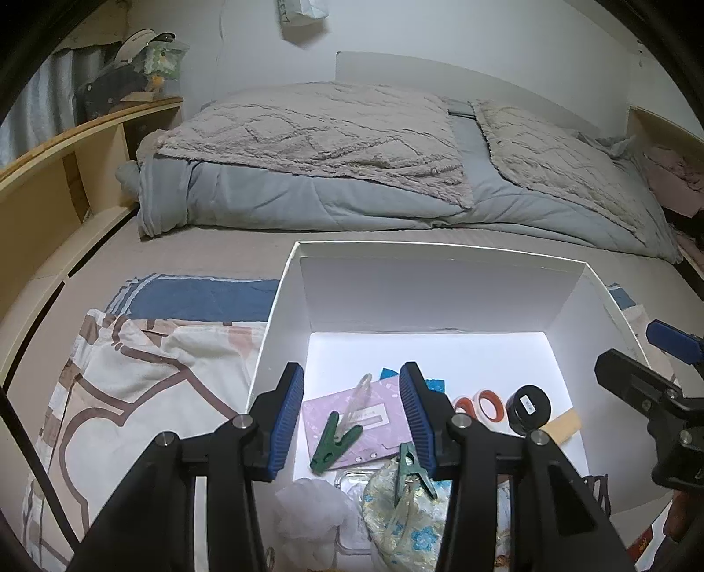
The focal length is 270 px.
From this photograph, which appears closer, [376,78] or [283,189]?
[283,189]

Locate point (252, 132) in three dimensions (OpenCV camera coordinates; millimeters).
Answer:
(-192, -338, 438)

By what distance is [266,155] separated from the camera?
1.488 feet

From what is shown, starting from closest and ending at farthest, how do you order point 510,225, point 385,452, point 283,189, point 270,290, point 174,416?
point 385,452
point 174,416
point 270,290
point 283,189
point 510,225

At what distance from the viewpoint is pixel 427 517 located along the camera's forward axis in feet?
0.470

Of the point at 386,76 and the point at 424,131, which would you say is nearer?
the point at 424,131

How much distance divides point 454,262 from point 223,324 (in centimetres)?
24.4

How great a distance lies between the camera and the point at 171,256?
419 millimetres

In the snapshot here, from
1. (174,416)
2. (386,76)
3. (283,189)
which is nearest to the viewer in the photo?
(174,416)

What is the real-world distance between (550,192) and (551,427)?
0.611 metres

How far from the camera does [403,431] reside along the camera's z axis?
0.633 ft

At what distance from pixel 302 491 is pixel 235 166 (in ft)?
1.720

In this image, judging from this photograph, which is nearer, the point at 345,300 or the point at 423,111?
the point at 345,300

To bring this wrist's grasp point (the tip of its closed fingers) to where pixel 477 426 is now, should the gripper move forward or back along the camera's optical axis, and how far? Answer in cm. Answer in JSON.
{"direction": "back", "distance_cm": 5.9}

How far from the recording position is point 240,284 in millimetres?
343

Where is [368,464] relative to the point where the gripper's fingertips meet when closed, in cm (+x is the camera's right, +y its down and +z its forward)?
(1.6, 9.6, 5.7)

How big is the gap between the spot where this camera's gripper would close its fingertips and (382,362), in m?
0.140

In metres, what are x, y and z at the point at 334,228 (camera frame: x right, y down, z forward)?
(-0.028, -0.138, 0.496)

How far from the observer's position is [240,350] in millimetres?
264

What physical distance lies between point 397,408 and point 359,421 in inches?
1.31

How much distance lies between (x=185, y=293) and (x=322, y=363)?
223 mm

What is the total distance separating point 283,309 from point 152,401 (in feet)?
0.641

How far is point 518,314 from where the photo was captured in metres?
0.264

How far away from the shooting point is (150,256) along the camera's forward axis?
16.33 inches

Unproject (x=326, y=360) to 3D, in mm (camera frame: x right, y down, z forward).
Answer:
(-22, 59, 266)

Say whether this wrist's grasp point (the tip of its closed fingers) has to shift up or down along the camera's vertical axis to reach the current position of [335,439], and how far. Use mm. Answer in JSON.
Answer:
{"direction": "down", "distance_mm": 73}

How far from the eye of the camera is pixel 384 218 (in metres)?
0.502
